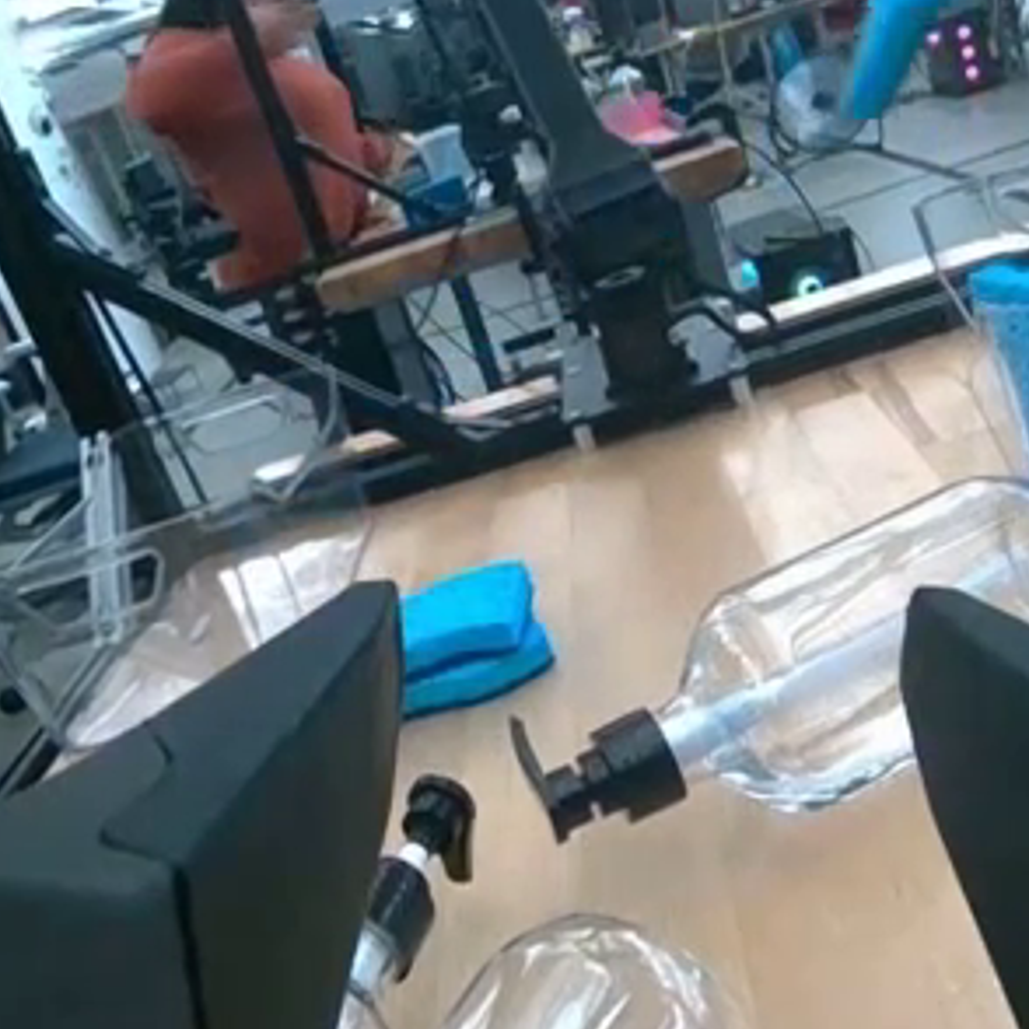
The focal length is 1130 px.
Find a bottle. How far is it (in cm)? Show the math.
Location: (782, 726)
Opposite edges: (768, 571), (873, 781)
Span in pixels = sqrt((873 - 768)^2 + (781 - 571)^2) = 235 px
Physical span: about 7.5 cm
Distance from the camera = focal length * physical span / span in pixels = 1130 * 7.5 / 235 = 36.1 cm
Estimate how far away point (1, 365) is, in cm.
362.3
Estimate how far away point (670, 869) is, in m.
0.364
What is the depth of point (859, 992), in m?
0.295
